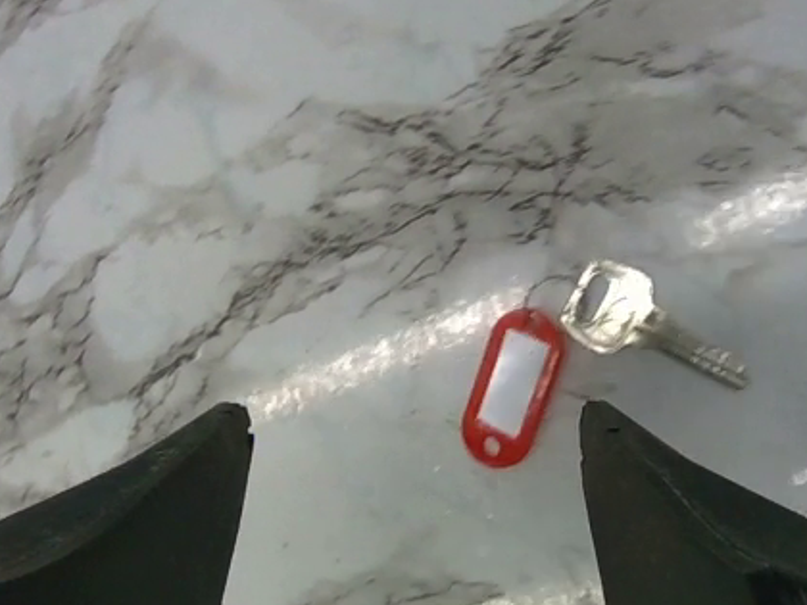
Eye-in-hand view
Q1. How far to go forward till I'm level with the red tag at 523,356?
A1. That'd be 0.054 meters.

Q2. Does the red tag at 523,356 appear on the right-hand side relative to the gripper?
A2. yep

